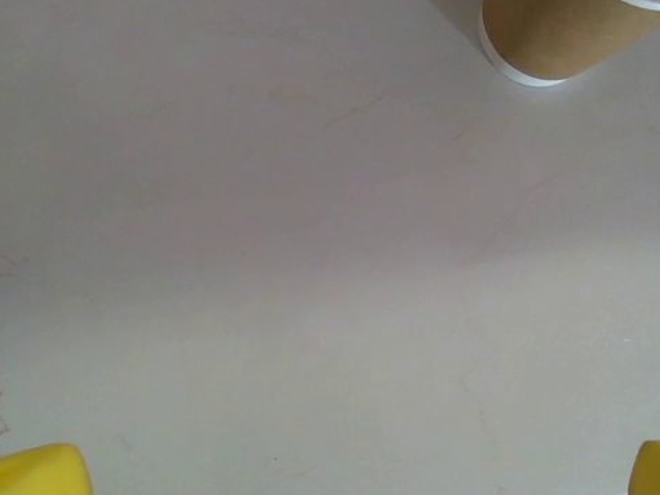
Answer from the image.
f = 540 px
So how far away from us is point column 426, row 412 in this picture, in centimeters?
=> about 24.5 centimeters
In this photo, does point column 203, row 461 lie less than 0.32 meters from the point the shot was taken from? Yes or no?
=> yes
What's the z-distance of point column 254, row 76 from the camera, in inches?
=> about 10.3 inches
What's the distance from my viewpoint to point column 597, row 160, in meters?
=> about 0.273 meters
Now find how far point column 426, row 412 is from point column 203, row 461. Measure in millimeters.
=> about 101 millimeters
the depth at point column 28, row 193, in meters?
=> about 0.242 meters
